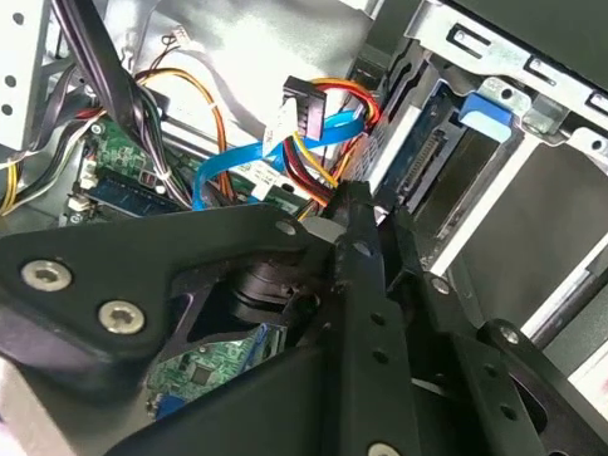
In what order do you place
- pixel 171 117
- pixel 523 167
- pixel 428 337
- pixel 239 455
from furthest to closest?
pixel 171 117, pixel 523 167, pixel 428 337, pixel 239 455

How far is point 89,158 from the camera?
1.106 ft

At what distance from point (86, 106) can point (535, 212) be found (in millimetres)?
258

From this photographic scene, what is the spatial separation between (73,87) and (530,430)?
0.952ft

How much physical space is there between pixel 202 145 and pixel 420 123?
196 mm

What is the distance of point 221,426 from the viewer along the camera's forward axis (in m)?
0.065

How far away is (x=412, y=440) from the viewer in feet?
0.215

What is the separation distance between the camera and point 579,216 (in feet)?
0.682

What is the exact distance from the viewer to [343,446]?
0.198 ft

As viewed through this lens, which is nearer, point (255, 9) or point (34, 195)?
point (255, 9)

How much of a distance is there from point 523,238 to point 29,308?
241 mm

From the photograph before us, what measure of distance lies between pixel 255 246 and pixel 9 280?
0.045 m

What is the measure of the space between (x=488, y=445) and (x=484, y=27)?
0.111 meters

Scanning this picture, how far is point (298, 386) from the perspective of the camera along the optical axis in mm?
76

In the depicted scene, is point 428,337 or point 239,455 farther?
point 428,337

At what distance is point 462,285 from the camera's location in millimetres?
294

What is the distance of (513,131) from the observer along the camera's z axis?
0.169 meters

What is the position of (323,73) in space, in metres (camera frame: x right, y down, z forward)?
(0.013, -0.096, 0.314)

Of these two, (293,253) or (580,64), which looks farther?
(580,64)

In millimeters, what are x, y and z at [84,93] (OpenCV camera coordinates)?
(-125, -77, 295)

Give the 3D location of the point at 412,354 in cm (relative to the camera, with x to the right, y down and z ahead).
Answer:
(2.5, 2.9, 11.2)

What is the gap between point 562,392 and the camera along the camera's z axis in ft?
0.325

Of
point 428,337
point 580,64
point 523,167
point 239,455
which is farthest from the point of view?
point 523,167
